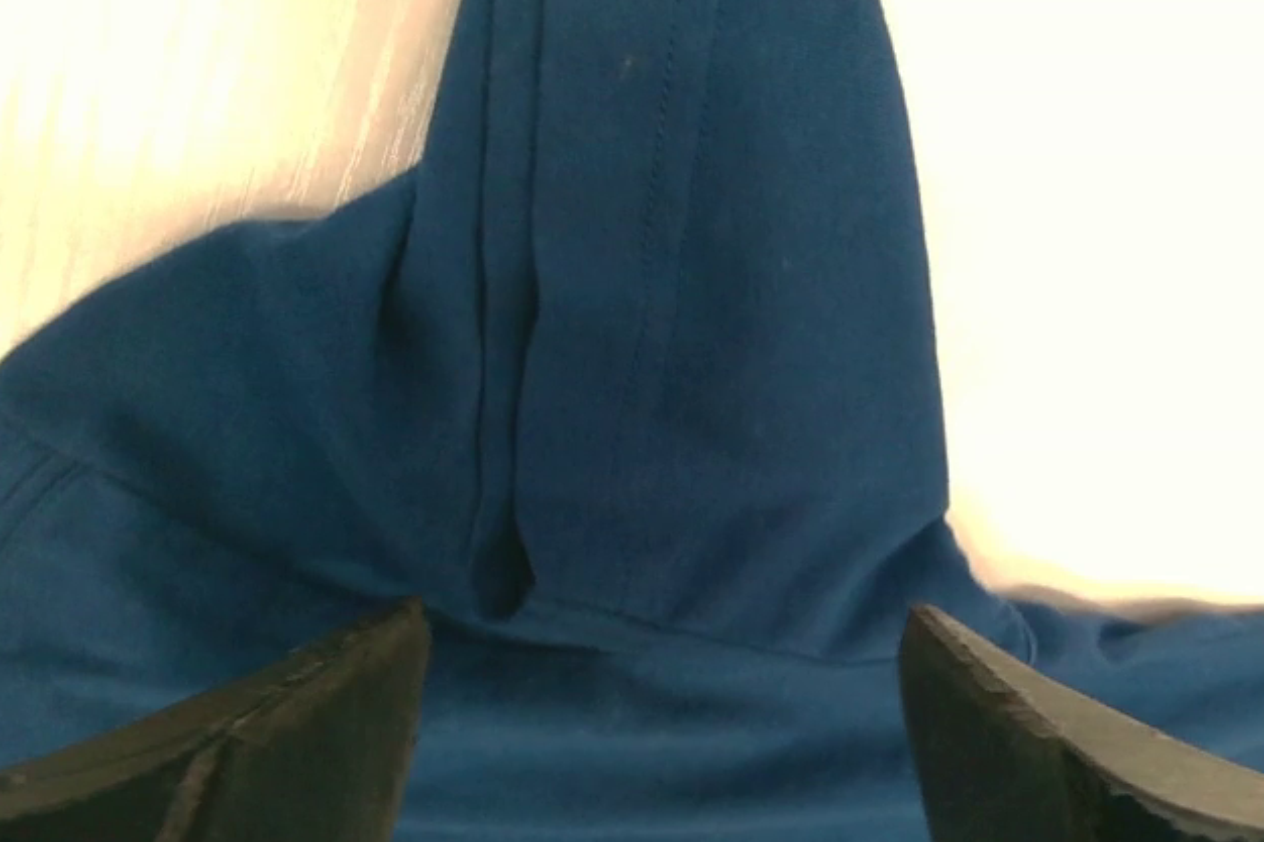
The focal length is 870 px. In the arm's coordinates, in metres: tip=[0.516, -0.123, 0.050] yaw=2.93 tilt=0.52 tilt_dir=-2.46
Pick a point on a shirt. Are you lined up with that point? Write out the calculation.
Shirt: at (689, 386)
Going straight down, the gripper lands at: (633, 561)
Error right in the image ≈ 0.013 m
Error up in the image ≈ 0.031 m
Image right, in the arm's axes = (cos(yaw), sin(yaw)) = (cos(2.93), sin(2.93)) = (-0.978, 0.210)
Image up, in the arm's axes = (-sin(yaw), cos(yaw)) = (-0.210, -0.978)
Move = error right · image right + error up · image up = 0.013 · (-0.978, 0.210) + 0.031 · (-0.210, -0.978) = (-0.019, -0.028) m
Target = tip + move = (0.516, -0.123) + (-0.019, -0.028) = (0.497, -0.151) m
Distance to move = √((-0.019)² + (-0.028)²) = 0.034 m
Lined up (within 0.02 m)? 0.034 ≥ 0.02, so no
